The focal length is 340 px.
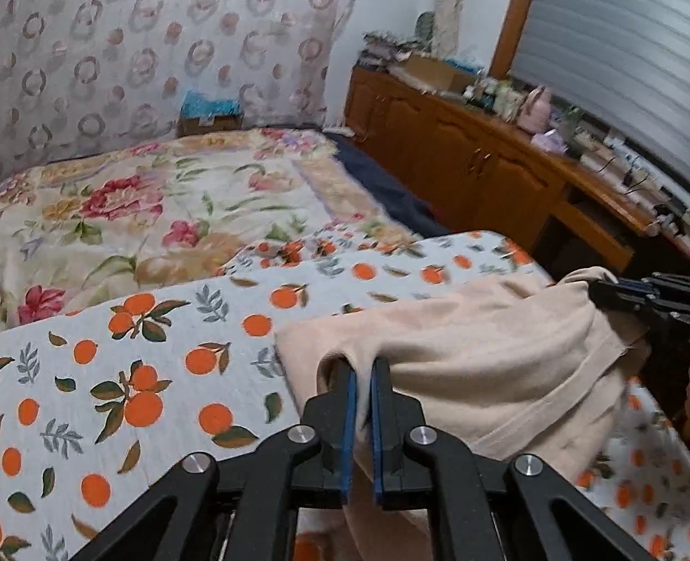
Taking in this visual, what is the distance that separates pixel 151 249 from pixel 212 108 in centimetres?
127.2

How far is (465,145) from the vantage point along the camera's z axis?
138.1cm

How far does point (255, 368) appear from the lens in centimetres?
21.4

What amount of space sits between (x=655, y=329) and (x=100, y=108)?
209.1cm

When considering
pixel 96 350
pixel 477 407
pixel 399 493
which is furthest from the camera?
pixel 96 350

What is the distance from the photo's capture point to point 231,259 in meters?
0.632

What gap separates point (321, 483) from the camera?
6.8cm

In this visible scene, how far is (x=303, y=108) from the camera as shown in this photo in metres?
1.891

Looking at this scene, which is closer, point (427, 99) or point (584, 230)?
point (584, 230)

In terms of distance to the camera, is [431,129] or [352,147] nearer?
[352,147]

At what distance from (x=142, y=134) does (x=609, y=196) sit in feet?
7.333

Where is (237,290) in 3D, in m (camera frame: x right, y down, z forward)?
(-0.084, 0.008, 0.258)

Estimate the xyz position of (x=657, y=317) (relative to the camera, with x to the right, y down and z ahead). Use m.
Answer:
(0.189, 0.022, 0.140)

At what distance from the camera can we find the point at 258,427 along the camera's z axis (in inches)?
7.28

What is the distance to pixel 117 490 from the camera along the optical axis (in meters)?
0.134

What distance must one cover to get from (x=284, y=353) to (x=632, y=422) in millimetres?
327

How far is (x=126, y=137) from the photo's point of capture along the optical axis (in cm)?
147.0

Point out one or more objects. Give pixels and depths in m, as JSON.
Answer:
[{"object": "orange-print sheet", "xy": [98, 385], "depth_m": 0.176}, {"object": "floral blanket", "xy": [126, 214], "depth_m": 0.719}, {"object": "wooden dresser", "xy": [483, 175], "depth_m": 1.337}, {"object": "beige garment", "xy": [483, 357], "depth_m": 0.132}]
